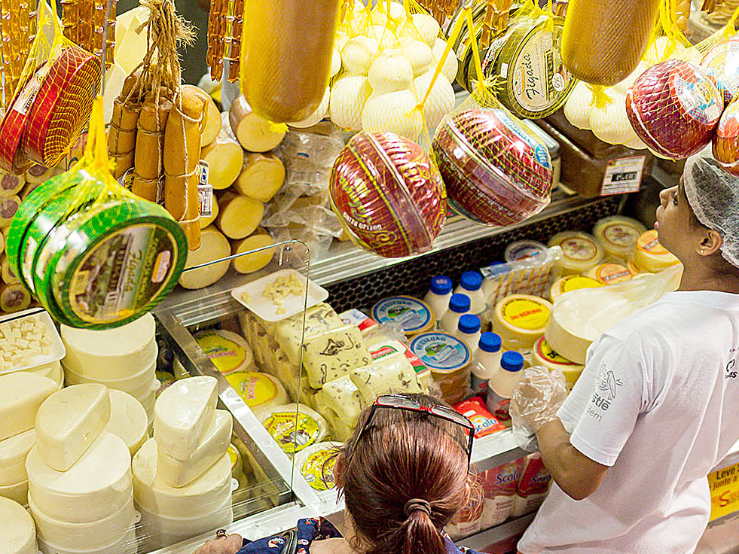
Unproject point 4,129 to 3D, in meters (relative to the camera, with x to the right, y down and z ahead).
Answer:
(-0.48, -0.20, 1.54)

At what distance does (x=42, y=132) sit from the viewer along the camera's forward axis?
5.01 feet

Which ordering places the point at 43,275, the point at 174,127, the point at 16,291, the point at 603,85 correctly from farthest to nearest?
the point at 16,291
the point at 174,127
the point at 603,85
the point at 43,275

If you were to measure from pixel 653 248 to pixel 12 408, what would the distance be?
1825 mm

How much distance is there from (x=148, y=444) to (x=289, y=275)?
0.51m

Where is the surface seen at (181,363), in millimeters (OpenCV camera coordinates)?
(-401, 184, 2517)

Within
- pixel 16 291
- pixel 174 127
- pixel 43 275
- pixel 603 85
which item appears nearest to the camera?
pixel 43 275

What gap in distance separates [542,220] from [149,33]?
5.63 feet

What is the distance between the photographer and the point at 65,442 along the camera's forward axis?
215cm

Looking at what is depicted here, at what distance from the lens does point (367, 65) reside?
212 cm

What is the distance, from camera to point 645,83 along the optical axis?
6.53 ft

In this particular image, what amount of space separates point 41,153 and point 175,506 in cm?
95

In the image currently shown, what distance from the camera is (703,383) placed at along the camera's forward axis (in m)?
2.55

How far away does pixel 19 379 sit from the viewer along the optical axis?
2259 mm

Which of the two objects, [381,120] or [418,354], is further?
[418,354]

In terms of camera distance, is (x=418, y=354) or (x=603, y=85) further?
(x=418, y=354)

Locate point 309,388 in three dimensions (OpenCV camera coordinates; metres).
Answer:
(-0.13, 0.25, 2.66)

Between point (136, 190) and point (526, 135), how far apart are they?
665mm

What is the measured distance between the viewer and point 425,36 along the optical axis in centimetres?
221

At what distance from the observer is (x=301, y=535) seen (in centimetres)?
190

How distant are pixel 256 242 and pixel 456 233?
0.67 m

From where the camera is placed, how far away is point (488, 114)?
1862 millimetres

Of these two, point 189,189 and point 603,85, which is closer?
point 603,85
